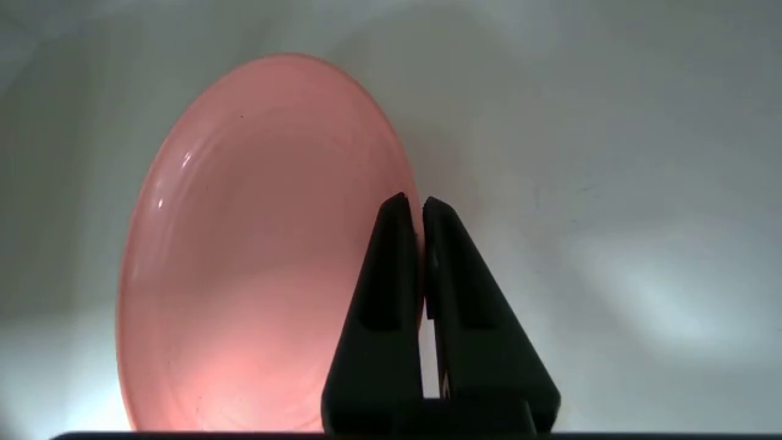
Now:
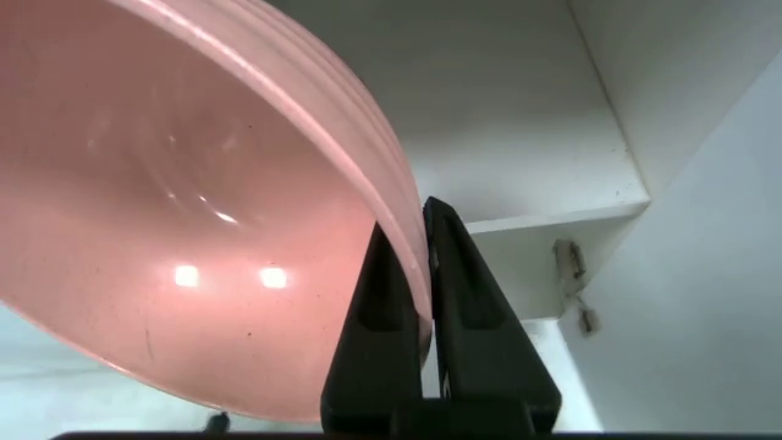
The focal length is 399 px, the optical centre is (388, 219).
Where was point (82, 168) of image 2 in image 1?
out of view
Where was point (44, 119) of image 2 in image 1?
out of view
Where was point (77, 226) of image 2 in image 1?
out of view
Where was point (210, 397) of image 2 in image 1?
out of view
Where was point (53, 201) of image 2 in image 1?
out of view
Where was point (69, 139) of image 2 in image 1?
out of view
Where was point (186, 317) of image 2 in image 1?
out of view
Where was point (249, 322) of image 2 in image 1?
out of view
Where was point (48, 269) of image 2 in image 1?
out of view
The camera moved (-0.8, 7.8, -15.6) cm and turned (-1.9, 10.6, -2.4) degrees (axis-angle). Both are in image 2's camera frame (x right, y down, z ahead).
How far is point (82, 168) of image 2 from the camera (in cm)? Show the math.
Match in image 1: out of view, so can't triangulate
Depth ≈ 13.6 cm
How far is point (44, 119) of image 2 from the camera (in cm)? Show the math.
Match in image 1: out of view, so can't triangulate
Depth ≈ 12.2 cm
